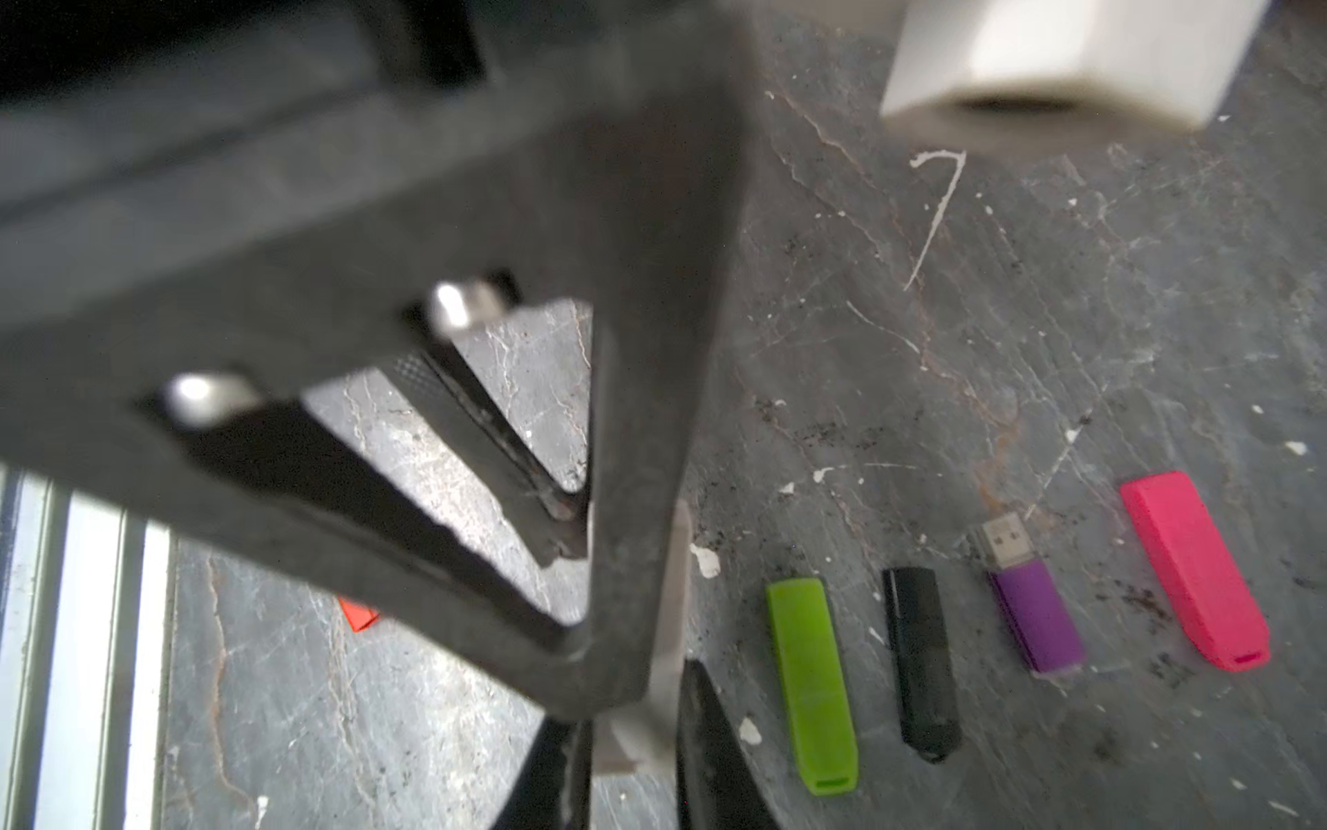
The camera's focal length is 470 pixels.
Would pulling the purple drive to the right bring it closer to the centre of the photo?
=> No
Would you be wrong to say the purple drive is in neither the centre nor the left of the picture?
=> No
